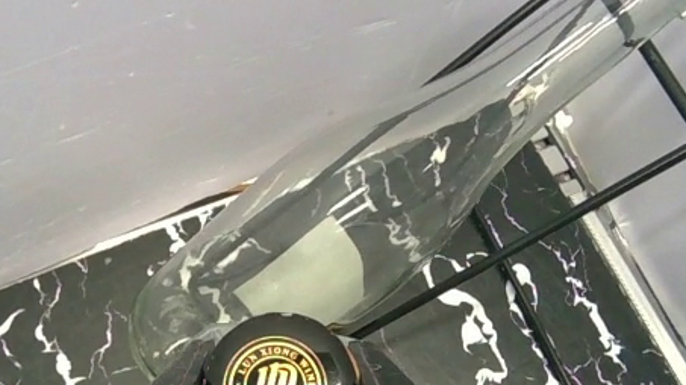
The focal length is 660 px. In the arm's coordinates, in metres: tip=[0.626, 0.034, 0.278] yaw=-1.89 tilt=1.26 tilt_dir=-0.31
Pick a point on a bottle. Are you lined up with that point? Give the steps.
Bottle: at (320, 240)
Spot straight below the gripper: (257, 346)
Error right in the image: about 0.021 m
Error up in the image: about 0.101 m
Image right, in the arm's axes = (cos(yaw), sin(yaw)) = (cos(-1.89), sin(-1.89)) = (-0.314, -0.949)
Image up, in the arm's axes = (-sin(yaw), cos(yaw)) = (0.949, -0.314)
Move = error right * image right + error up * image up = 0.021 * (-0.314, -0.949) + 0.101 * (0.949, -0.314) = (0.089, -0.052) m
Target = tip + move = (0.626, 0.034) + (0.089, -0.052) = (0.715, -0.018) m
Length of the move = sqrt(0.089^2 + (-0.052)^2) = 0.103 m
Lined up (within 0.02 m)? 0.103 >= 0.02, so no
